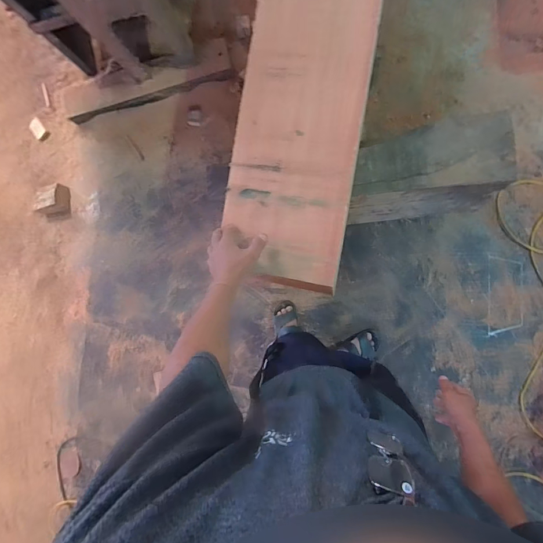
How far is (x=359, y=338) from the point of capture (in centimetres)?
126.2

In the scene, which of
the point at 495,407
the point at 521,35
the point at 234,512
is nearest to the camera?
the point at 234,512

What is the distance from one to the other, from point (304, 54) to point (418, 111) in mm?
835

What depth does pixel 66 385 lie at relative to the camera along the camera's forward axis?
5.015 feet

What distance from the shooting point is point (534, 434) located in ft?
3.578

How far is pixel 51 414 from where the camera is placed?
5.087 ft

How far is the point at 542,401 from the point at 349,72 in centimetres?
130.0

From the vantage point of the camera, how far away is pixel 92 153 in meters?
1.597

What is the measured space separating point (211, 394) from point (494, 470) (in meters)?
0.436

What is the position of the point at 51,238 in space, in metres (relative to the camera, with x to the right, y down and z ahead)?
(-1.007, -0.141, 1.628)

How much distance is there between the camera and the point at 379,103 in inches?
51.72

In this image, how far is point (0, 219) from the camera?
1.762 m

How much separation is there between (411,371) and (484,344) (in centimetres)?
29.8

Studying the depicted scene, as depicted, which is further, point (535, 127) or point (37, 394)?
point (37, 394)

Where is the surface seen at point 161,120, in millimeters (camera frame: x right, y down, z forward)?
(-462, -646, 1520)

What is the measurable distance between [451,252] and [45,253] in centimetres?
179.9

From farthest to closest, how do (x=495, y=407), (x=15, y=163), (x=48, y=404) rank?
(x=15, y=163)
(x=48, y=404)
(x=495, y=407)

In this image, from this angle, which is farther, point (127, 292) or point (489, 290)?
point (127, 292)

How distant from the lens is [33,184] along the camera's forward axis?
1.757 metres

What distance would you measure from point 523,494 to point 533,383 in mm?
412

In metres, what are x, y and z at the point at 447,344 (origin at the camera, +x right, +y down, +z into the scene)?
(0.695, 0.289, 1.206)

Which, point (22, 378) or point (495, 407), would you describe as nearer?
point (495, 407)

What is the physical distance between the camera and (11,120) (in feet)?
5.816
